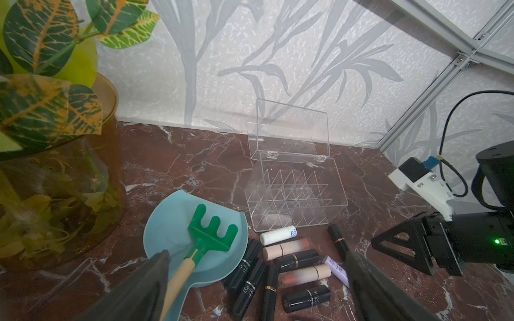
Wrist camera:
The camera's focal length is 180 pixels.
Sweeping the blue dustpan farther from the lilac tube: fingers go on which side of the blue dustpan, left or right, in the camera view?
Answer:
right
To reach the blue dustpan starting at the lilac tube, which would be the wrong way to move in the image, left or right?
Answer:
right
